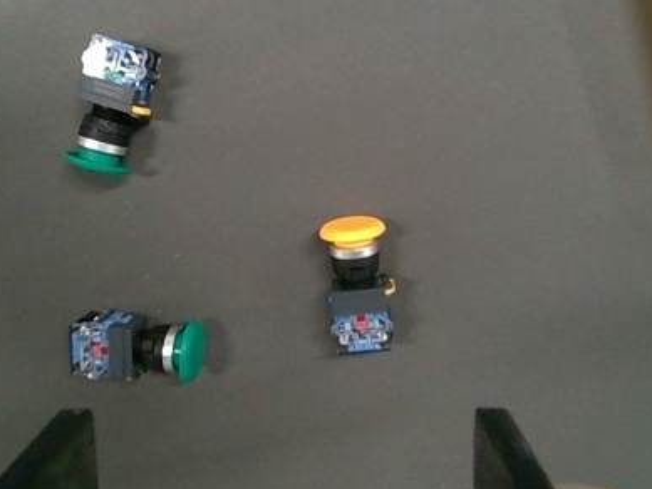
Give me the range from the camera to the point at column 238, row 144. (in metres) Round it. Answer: Around 0.40 m.
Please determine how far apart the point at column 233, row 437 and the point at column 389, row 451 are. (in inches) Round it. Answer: Just about 4 in.
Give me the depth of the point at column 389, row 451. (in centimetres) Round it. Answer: It's 44 cm away.
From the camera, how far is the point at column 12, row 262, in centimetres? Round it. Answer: Its depth is about 42 cm.
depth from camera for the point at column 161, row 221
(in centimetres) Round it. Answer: Looks like 41 cm.
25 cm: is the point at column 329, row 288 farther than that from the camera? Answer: yes
